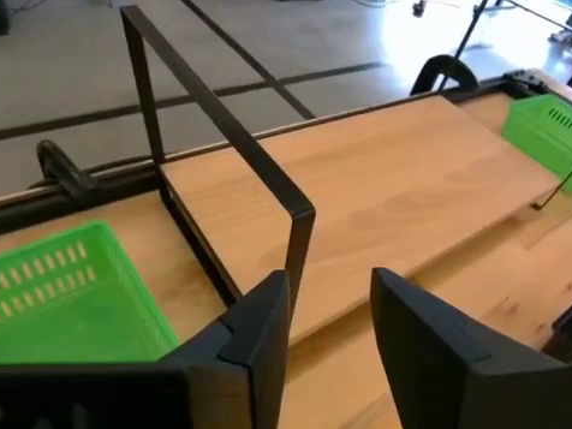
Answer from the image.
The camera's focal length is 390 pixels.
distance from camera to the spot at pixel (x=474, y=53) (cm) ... 305.9
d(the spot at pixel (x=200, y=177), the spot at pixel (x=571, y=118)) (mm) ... 564
